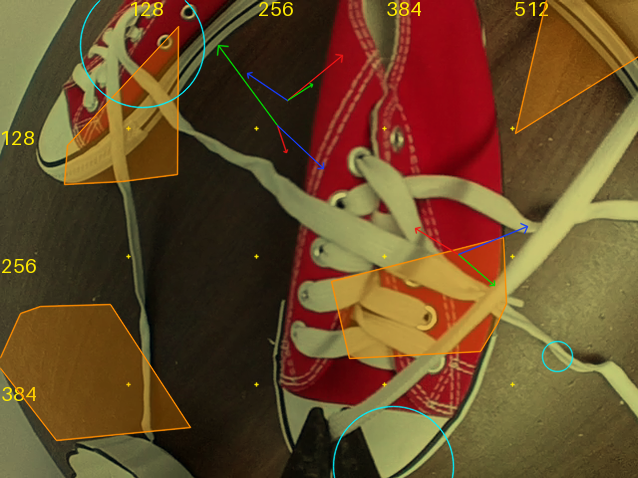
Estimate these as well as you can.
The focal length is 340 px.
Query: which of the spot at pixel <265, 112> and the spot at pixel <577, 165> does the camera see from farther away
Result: the spot at pixel <265, 112>
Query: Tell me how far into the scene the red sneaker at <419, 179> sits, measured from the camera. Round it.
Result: 11 centimeters
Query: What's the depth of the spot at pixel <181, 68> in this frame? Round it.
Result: 17 centimeters
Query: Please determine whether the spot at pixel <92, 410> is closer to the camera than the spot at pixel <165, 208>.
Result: no
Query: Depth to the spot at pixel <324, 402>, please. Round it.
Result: 11 centimeters
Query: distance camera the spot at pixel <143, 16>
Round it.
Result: 14 centimeters
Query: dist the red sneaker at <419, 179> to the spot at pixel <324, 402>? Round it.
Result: 9 centimeters
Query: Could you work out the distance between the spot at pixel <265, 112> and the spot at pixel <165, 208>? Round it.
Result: 8 centimeters
